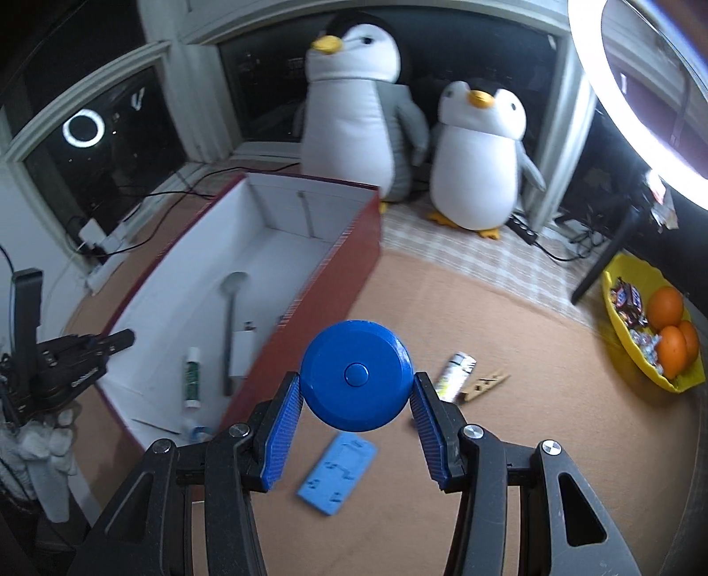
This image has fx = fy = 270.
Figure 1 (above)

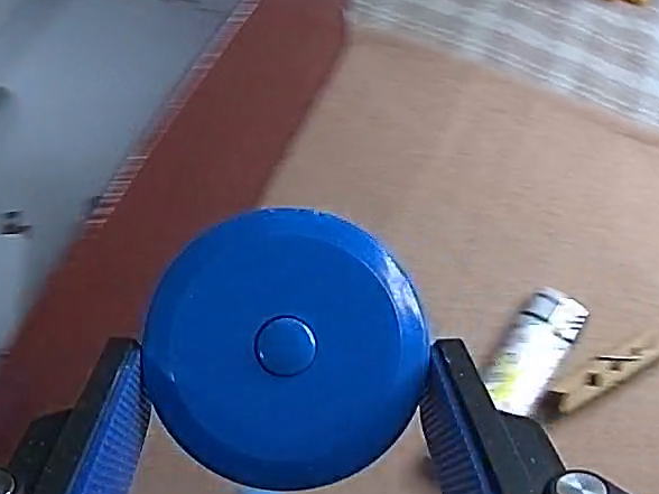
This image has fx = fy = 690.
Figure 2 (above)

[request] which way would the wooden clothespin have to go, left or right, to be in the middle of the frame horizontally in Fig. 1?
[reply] Left
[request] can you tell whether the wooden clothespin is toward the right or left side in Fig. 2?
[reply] Right
